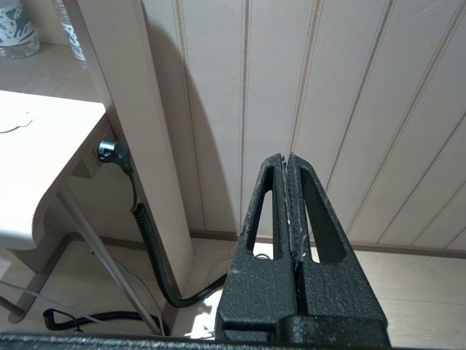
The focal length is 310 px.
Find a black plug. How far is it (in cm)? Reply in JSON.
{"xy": [114, 154], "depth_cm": 42.2}
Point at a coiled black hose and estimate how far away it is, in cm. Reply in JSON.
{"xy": [177, 302], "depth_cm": 87.1}
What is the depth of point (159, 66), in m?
0.591
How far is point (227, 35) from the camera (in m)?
0.537
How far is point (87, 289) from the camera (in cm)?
98.3
